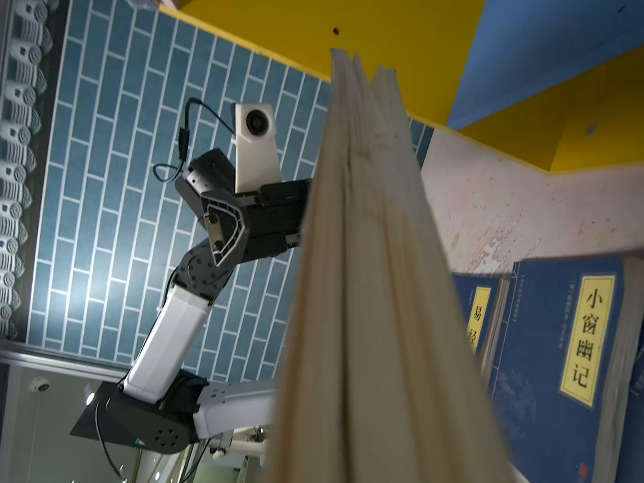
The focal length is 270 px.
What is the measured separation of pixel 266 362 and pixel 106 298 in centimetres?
42.5

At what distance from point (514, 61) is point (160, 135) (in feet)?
2.31

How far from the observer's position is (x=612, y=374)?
6.76 inches

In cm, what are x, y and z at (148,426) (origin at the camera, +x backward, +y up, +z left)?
(-37.5, -23.4, 23.1)

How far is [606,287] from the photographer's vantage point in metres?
0.19

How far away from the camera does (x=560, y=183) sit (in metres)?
0.28

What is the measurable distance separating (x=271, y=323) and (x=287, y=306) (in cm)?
6.1

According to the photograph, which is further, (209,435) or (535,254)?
(209,435)

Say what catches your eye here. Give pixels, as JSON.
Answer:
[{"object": "thin black cable", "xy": [180, 139]}]

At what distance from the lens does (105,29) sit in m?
0.64

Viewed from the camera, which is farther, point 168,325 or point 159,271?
point 159,271

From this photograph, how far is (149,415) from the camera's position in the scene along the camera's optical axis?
0.37 m

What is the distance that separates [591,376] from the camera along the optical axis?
18.4 centimetres

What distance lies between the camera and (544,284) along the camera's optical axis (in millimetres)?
254

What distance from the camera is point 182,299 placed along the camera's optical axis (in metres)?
0.34

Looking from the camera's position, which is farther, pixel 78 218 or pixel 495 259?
pixel 78 218

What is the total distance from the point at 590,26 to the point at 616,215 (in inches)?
6.45

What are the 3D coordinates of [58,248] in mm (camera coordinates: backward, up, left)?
(-690, -18, 617)
